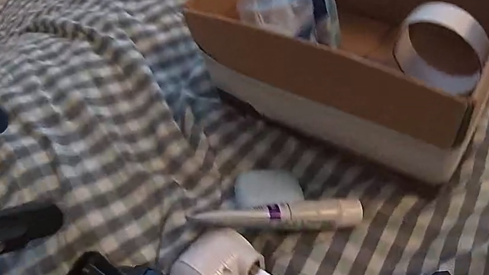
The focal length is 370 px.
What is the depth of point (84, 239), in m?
0.208
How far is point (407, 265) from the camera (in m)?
0.218
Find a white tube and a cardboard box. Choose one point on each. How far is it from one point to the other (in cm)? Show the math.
White tube: pixel (324, 214), depth: about 23.3 cm
Cardboard box: pixel (347, 95), depth: about 21.8 cm
Gap in the image plane: about 7.4 cm
Depth gap = 23.3 - 21.8 = 1.5 cm
Distance = sqrt(gap in the image plane^2 + depth gap^2) = sqrt(7.4^2 + 1.5^2) = 7.6 cm
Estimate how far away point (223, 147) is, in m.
0.293
